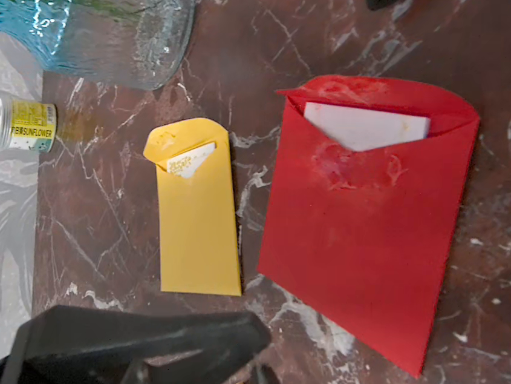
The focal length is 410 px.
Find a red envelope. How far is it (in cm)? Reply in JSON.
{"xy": [365, 222], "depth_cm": 20.8}
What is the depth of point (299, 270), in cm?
24.3
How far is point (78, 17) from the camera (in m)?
0.318
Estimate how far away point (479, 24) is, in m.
0.177
